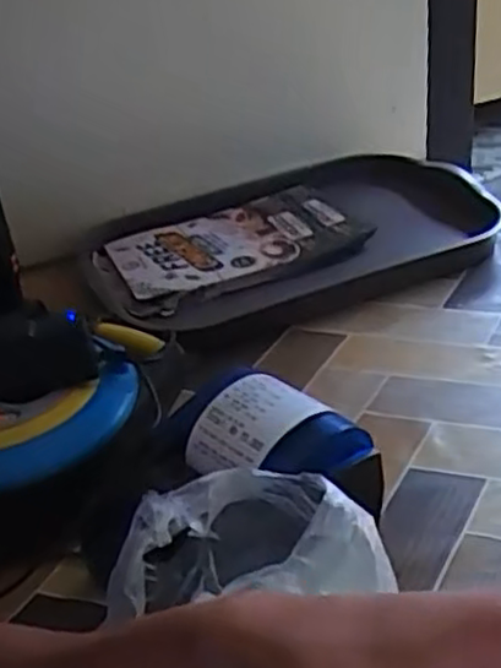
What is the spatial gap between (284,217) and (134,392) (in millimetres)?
366

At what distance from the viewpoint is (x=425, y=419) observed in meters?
0.628

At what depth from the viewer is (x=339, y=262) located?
82.6cm

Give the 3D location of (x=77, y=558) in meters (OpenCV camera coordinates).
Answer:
(-0.107, 0.138, 0.533)

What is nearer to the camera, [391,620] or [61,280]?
[391,620]

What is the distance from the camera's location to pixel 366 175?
0.999 m

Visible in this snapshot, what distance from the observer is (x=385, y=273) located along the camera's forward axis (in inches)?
30.63

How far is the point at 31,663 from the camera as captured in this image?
33.2cm

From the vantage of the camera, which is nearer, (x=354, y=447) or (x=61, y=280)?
(x=354, y=447)

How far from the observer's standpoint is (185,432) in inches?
20.34

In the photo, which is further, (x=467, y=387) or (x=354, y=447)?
(x=467, y=387)

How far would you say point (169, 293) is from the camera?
796mm

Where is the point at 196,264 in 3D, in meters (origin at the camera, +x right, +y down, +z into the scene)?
(-0.052, -0.067, 0.835)

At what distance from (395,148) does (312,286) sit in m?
0.286

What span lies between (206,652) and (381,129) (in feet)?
2.623

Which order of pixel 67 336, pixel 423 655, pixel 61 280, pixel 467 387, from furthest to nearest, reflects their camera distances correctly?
1. pixel 61 280
2. pixel 467 387
3. pixel 67 336
4. pixel 423 655

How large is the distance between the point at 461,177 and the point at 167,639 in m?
0.724

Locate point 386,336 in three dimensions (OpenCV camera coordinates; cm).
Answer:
(11.5, 0.2, 73.0)

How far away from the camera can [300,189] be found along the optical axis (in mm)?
941

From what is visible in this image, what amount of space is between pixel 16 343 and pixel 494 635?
1.333ft

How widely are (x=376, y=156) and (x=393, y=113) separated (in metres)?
0.052

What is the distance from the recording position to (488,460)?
59.4 cm

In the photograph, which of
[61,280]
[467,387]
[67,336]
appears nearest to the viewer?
[67,336]
